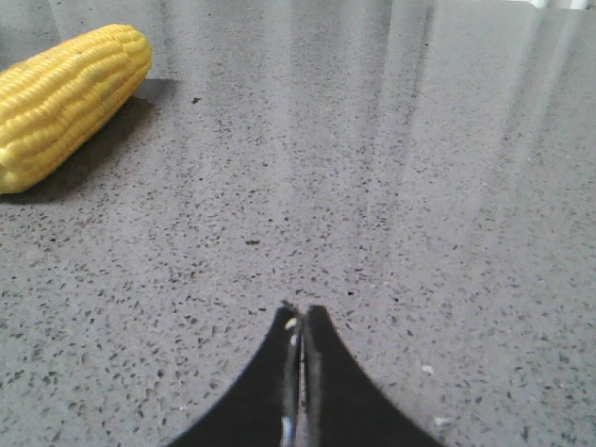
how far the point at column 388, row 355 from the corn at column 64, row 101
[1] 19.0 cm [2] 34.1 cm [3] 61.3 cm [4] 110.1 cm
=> 1
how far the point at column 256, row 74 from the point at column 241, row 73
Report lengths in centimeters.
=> 1.2 cm
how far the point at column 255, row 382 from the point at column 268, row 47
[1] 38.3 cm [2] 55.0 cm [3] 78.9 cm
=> 1
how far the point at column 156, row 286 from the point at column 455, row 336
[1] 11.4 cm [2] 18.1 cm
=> 1
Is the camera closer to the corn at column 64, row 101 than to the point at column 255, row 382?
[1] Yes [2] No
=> 2
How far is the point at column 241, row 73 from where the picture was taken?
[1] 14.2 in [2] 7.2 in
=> 1
